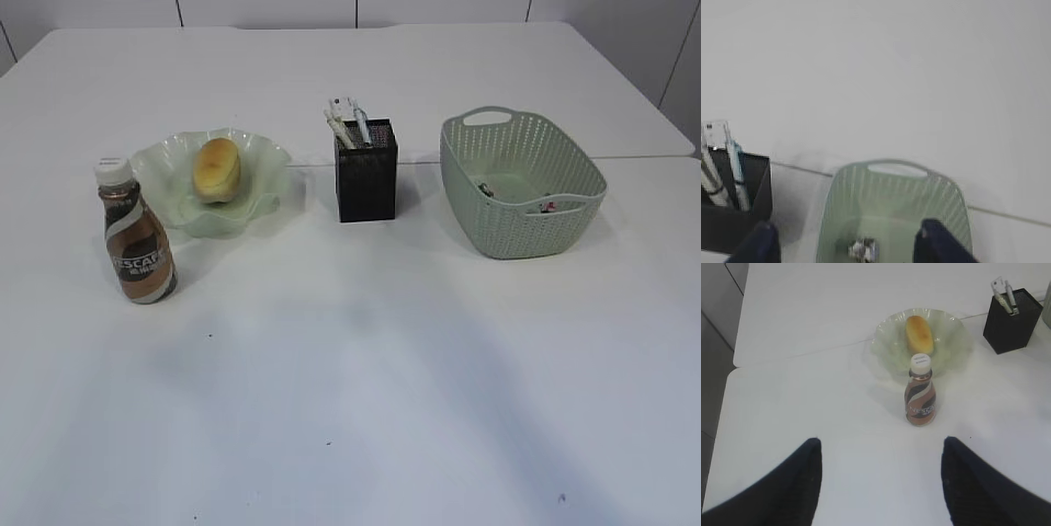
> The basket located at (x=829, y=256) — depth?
54.0cm.
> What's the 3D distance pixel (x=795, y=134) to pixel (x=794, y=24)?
26.4cm.
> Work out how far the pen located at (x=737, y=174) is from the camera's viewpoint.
48.2cm.
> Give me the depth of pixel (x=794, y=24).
86.7cm.
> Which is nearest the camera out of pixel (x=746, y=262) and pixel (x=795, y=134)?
Pixel (x=746, y=262).
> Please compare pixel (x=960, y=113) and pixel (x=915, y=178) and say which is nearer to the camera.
Pixel (x=915, y=178).
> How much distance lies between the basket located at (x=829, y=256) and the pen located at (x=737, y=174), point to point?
14.3cm.
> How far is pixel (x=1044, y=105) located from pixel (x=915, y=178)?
33.8cm.
